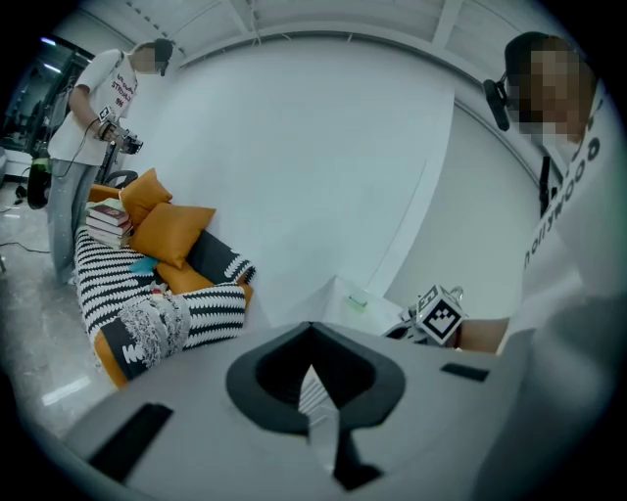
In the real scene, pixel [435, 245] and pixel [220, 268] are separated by 1209 millimetres, point to point.
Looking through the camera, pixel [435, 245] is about 733 millimetres away.
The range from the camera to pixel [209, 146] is 782 millimetres.
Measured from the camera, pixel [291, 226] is 701 millimetres away.
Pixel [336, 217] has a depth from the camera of 662 millimetres.
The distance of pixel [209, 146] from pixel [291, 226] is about 869 millimetres.
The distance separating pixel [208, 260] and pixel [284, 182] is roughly 571 millimetres.
